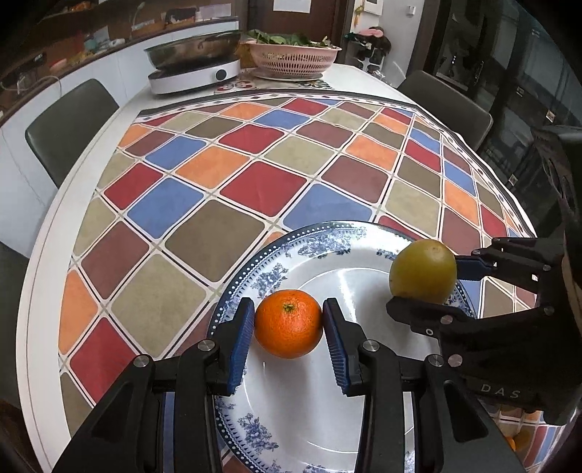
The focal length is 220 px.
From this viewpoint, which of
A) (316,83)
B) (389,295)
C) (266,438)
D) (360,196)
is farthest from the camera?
(316,83)

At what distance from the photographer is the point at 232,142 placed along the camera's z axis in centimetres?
26.9

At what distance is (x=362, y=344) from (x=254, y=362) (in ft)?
0.260

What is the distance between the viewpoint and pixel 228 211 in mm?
203

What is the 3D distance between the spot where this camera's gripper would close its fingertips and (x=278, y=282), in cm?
3.0

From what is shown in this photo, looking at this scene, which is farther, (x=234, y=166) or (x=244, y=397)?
(x=234, y=166)

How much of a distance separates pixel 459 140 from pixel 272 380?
0.616 meters

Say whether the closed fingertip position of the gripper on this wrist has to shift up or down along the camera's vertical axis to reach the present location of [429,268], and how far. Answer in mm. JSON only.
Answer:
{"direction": "up", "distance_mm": 22}

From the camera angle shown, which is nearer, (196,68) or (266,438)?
(266,438)

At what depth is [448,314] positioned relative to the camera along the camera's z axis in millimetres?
93

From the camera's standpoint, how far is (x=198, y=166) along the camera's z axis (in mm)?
239

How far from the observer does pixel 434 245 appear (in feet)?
0.389

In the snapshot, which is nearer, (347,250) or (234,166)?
(347,250)

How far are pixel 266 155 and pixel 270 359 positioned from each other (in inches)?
8.69

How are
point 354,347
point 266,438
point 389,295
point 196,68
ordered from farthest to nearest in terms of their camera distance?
point 196,68, point 389,295, point 266,438, point 354,347

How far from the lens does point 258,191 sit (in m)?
0.218

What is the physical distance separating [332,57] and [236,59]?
0.779 feet

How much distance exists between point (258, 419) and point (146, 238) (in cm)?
17.8

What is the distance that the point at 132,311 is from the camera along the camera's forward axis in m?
0.142

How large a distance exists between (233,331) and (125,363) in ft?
0.384

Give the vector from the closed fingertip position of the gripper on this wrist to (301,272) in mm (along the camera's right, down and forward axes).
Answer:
(9, -16, 34)

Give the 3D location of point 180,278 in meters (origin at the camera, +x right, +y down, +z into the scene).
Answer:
(-0.086, 0.024, 0.163)

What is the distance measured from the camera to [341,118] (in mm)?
336

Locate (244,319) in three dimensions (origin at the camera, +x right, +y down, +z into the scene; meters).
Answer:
(-0.020, 0.033, 0.098)

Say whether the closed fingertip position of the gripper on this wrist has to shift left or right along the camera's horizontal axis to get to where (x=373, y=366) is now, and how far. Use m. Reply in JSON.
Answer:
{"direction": "right", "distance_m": 0.030}

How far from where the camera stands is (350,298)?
159 mm

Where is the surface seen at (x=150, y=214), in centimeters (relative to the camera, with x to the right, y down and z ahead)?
(-14.2, -3.4, 19.6)
